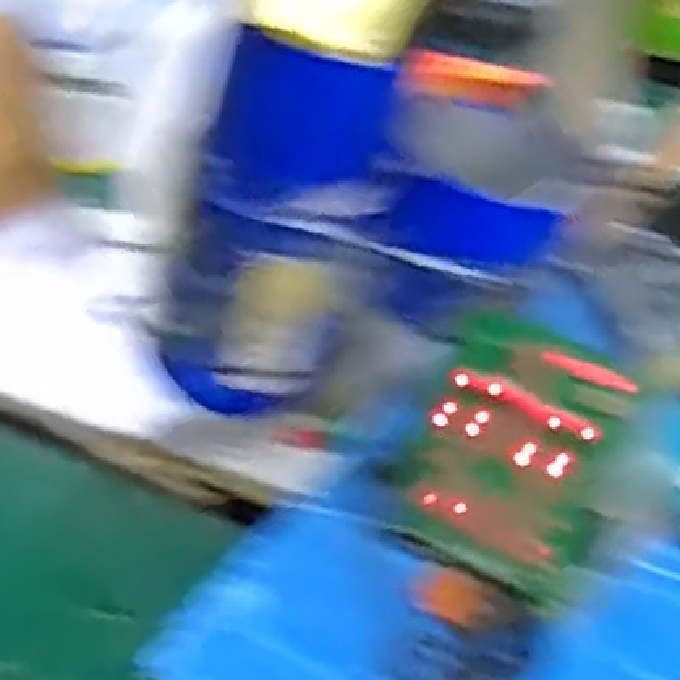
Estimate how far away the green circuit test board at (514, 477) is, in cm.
45.7
